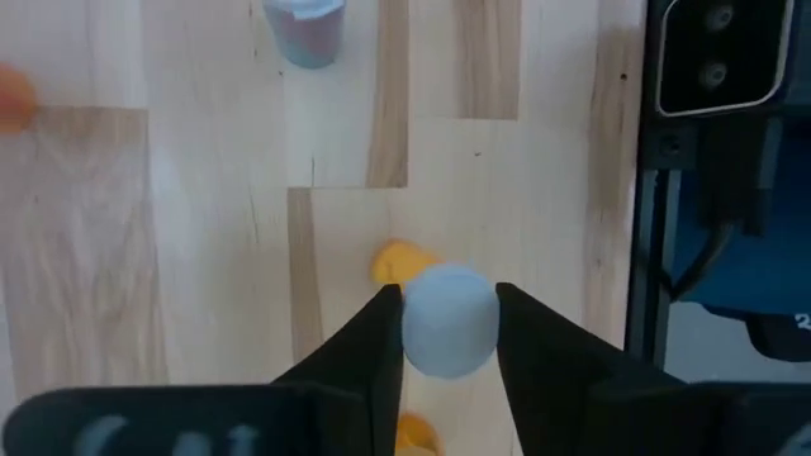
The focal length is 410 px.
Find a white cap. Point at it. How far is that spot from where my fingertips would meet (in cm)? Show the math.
Where the fingertips would meet: at (447, 303), depth ~ 11.0 cm
White cap: at (449, 297), depth ~ 9.1 cm
Forward = object depth - fingertip depth = 9.1 - 11.0 = -1.9 cm
Right of the fingertips ~ -0.1 cm
Down from the fingertips ~ -0.5 cm
Straight-line distance = sqrt(forward**2 + right**2 + down**2) = sqrt((-1.9)**2 + (-0.1)**2 + (-0.5)**2) = 2.0 cm
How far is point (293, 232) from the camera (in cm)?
14.7
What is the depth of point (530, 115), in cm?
15.9
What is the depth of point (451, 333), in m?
0.092
